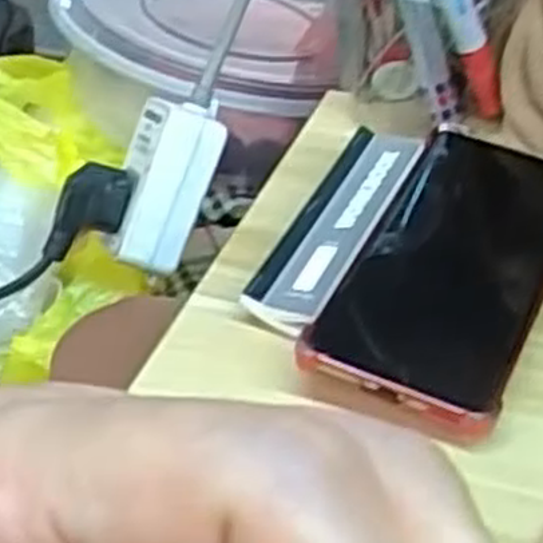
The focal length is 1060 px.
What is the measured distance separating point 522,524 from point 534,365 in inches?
3.13

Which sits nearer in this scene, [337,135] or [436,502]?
[436,502]

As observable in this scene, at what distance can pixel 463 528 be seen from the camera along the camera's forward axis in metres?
0.117

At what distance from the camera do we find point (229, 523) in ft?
0.347

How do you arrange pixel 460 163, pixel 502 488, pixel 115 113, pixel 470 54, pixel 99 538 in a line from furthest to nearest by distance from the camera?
1. pixel 115 113
2. pixel 460 163
3. pixel 470 54
4. pixel 502 488
5. pixel 99 538

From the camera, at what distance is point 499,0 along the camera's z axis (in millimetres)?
502

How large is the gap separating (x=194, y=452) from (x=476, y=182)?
0.521 metres

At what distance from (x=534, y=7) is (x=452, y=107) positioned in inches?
2.34

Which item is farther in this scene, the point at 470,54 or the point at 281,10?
the point at 281,10

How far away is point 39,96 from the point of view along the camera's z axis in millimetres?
682

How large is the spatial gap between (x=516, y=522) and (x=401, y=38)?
27.5 cm

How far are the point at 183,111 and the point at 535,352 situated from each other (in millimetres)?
226

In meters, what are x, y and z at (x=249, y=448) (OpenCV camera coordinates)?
(-0.002, 0.018, 0.109)

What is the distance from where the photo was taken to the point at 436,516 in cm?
11.7

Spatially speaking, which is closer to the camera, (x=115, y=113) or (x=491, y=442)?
(x=491, y=442)

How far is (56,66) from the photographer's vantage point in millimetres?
730

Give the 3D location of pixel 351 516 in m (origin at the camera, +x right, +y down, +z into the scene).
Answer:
(0.008, 0.024, 0.105)

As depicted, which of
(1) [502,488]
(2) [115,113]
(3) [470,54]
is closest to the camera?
(1) [502,488]

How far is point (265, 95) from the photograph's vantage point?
24.36 inches

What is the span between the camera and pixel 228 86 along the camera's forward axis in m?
0.611

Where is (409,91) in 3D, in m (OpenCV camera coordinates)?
(0.073, -0.095, 0.570)

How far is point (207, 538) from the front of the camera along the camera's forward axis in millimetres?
107

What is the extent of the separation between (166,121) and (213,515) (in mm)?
459
